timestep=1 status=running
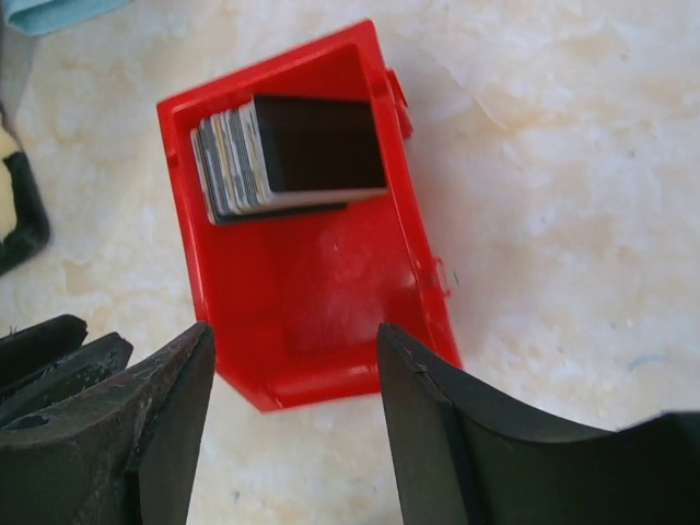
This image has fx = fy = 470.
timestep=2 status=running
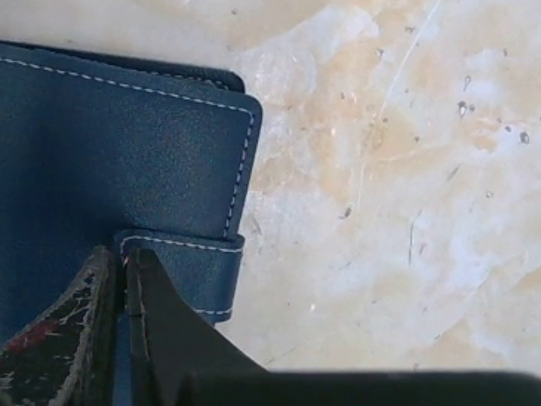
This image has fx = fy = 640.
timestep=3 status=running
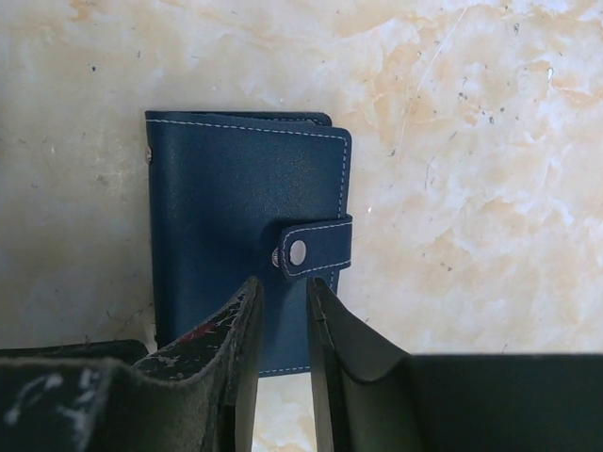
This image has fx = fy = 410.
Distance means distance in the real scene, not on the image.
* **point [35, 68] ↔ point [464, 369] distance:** 0.165 m
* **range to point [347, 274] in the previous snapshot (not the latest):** 0.191 m
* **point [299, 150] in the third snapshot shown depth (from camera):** 0.155 m
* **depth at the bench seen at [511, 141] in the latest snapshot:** 0.204 m
